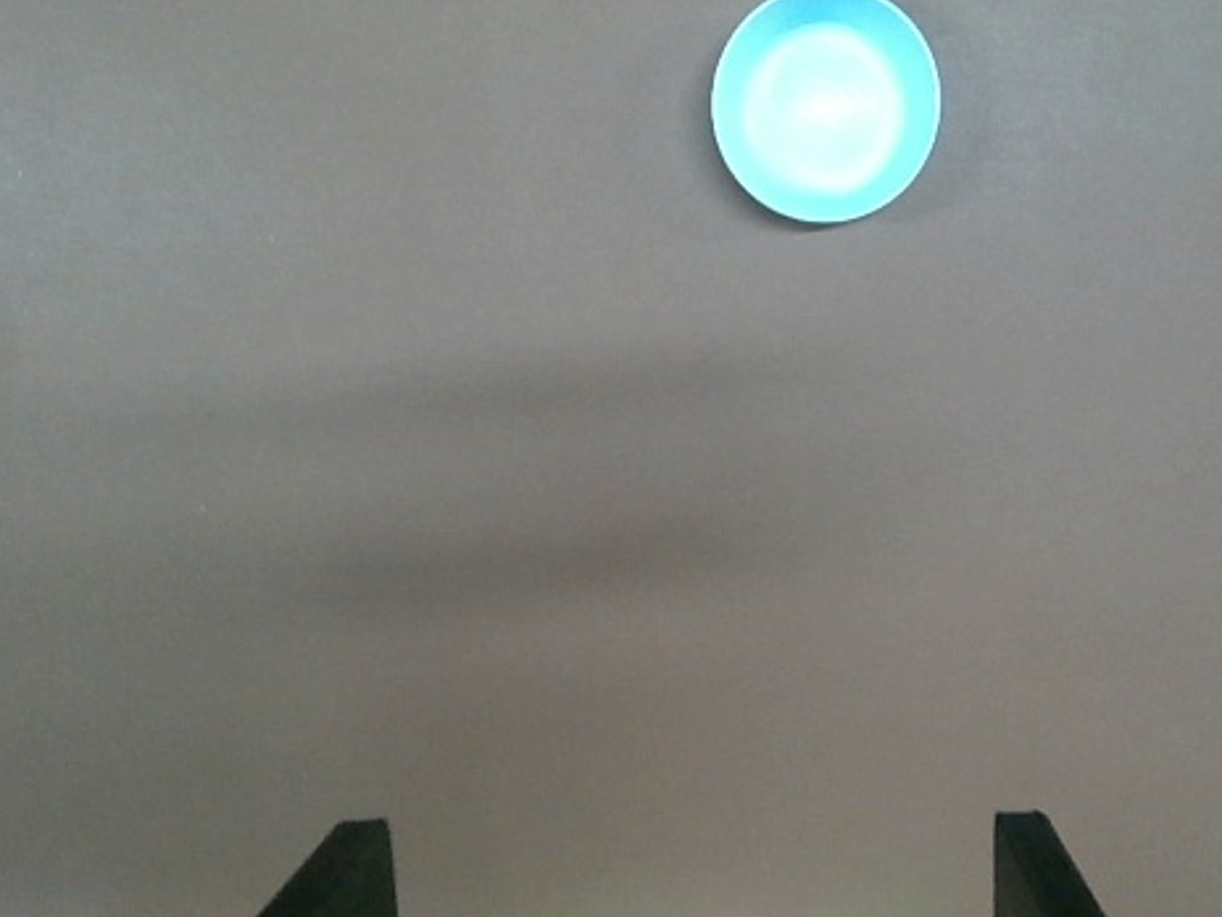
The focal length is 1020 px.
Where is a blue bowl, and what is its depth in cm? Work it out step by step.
Position in the image: (828, 98)
Endpoints: (743, 185), (909, 19)
Apparent size = √((909 - 743)² + (185 - 19)²) = 235 px
Actual size ≈ 12.5 cm
Depth = focal length × actual size / apparent size = 1020 × 12.5 / 235 = 54.3 cm
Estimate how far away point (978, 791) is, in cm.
66.0
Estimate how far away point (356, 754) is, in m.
0.66
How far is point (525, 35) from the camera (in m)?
0.56
